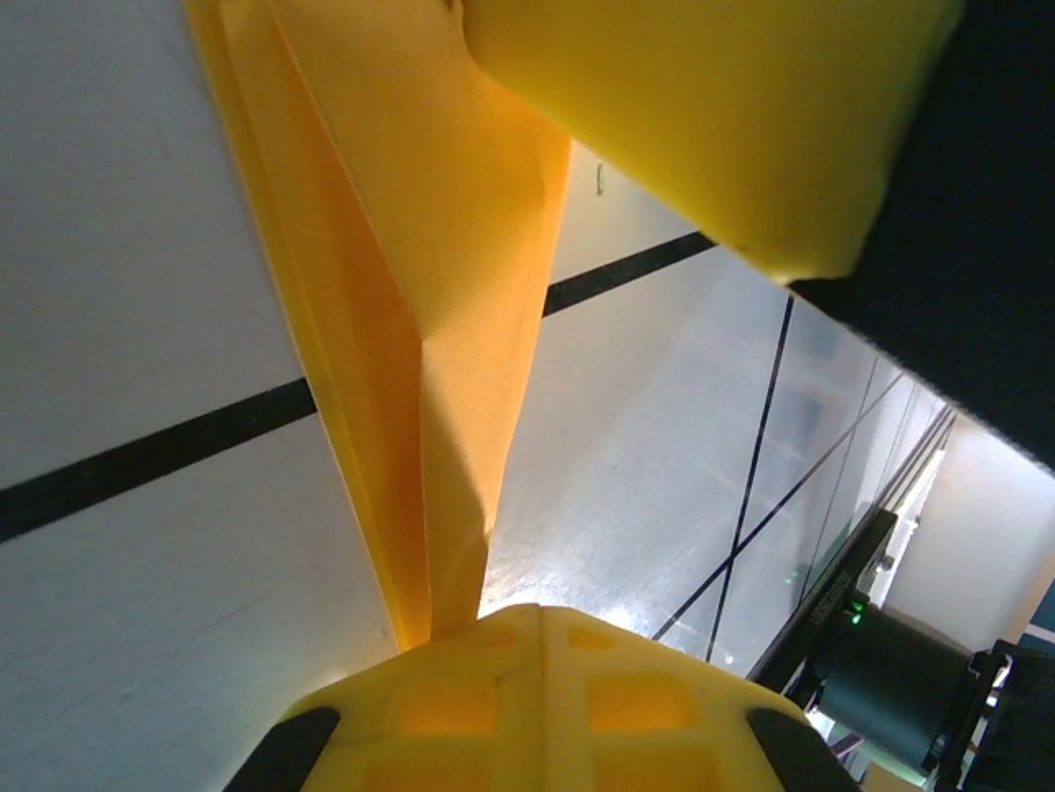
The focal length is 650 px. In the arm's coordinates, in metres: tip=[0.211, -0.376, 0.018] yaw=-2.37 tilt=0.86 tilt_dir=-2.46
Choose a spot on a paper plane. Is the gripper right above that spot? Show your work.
Paper plane: pixel (411, 296)
Spot straight below the gripper: (494, 609)
Error right in the image: about -0.011 m
Error up in the image: about 0.054 m
Image right, in the arm's axes = (cos(yaw), sin(yaw)) = (cos(-2.37), sin(-2.37)) = (-0.717, -0.697)
Image up, in the arm's axes = (-sin(yaw), cos(yaw)) = (0.697, -0.717)
Move = error right * image right + error up * image up = -0.011 * (-0.717, -0.697) + 0.054 * (0.697, -0.717) = (0.046, -0.031) m
Target = tip + move = (0.211, -0.376) + (0.046, -0.031) = (0.257, -0.407) m
Length of the move = sqrt(0.046^2 + (-0.031)^2) = 0.055 m
Lined up (within 0.02 m)? 0.055 >= 0.02, so no
